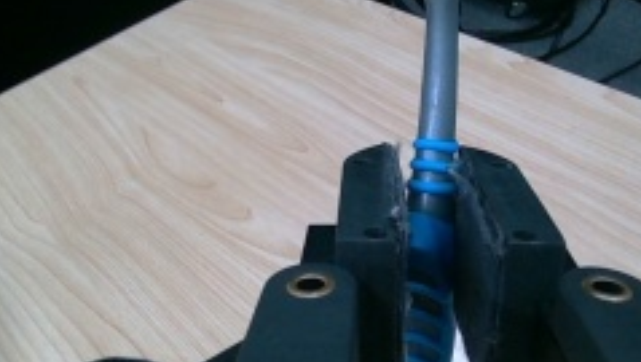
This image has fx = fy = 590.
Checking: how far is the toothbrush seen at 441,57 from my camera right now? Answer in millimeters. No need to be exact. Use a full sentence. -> From the viewpoint of this photo, the toothbrush seen at 441,57 is 99 mm away.
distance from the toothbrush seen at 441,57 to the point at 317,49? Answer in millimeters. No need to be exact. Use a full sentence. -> Taking depth into account, the toothbrush seen at 441,57 and the point at 317,49 are 402 mm apart.
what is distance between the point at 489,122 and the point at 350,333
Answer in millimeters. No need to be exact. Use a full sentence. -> As the crow flies, the point at 489,122 to the point at 350,333 is 346 mm.
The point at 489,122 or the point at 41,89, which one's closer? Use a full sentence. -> Out of the point at 41,89 and the point at 489,122, closest to the camera is the point at 489,122.
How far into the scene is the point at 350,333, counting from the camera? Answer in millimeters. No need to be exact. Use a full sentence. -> The camera sees the point at 350,333 at a depth of 65 mm.
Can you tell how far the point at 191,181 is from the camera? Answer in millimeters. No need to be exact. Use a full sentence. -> Seen from the camera, the point at 191,181 lies at a depth of 400 mm.
